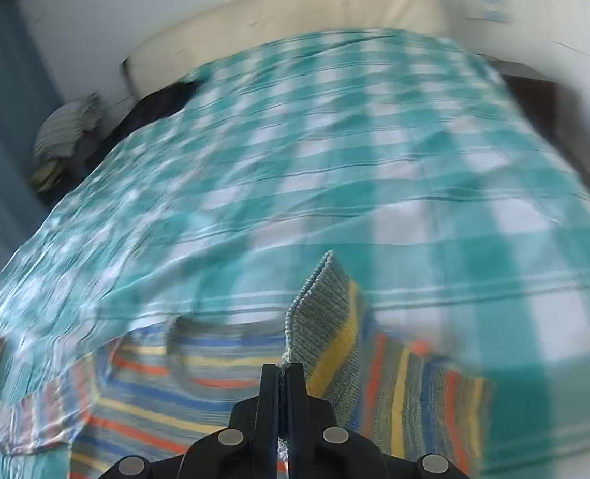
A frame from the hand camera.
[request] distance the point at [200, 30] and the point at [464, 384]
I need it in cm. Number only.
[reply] 165.1
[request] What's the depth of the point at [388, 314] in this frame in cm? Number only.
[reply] 31.5
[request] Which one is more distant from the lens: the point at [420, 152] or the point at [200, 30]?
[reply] point at [200, 30]
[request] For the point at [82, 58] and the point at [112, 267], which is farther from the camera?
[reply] point at [82, 58]
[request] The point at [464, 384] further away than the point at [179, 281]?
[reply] No
